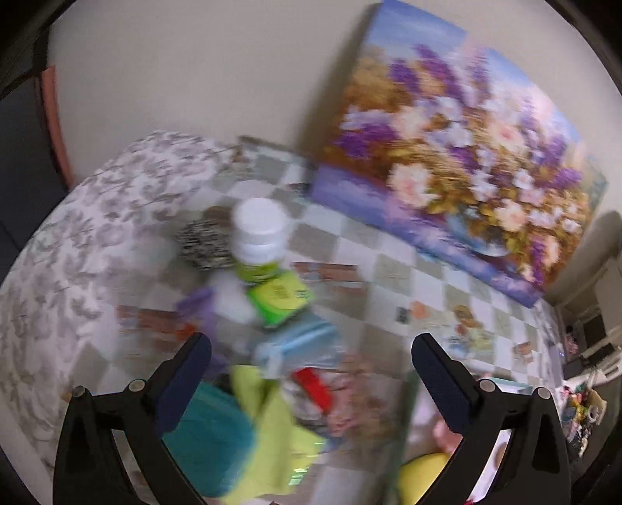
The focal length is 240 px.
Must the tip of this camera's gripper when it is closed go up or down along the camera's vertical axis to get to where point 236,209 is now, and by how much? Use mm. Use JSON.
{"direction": "up", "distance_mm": 89}

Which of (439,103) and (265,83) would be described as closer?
(439,103)

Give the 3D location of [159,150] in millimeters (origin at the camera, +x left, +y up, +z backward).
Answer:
(336, 260, -410)

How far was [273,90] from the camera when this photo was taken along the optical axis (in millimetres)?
367

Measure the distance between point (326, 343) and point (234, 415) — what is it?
0.366 feet

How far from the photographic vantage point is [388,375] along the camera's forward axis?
0.849 feet

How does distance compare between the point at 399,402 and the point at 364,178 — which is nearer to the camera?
the point at 399,402

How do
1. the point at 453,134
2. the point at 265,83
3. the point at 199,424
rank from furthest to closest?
the point at 265,83
the point at 453,134
the point at 199,424

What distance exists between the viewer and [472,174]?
0.297 meters

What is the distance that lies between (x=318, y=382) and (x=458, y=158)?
0.366m

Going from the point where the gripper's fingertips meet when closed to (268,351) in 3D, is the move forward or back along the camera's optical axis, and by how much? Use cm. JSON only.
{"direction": "forward", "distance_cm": 7.7}

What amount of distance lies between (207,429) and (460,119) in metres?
0.467

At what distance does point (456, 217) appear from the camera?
346 millimetres

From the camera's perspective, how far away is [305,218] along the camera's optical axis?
0.375m

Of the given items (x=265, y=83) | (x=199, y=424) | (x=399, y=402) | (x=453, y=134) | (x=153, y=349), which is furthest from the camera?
(x=265, y=83)

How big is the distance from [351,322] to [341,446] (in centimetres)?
15.4

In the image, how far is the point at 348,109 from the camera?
29.7cm

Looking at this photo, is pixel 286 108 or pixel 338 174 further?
pixel 286 108

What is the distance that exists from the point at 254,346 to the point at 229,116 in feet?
1.527

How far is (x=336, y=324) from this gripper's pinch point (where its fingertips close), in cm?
16.2

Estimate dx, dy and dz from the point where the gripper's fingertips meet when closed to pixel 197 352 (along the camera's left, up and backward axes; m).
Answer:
(0.048, -0.002, 0.040)

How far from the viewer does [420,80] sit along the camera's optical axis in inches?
9.45

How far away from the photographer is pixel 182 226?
1.030 ft

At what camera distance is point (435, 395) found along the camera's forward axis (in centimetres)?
7.7

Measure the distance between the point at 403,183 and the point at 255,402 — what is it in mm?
359

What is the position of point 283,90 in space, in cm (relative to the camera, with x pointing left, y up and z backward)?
(5.0, 33.9, -36.4)

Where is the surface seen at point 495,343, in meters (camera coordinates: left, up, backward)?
(-0.331, -0.138, -0.314)
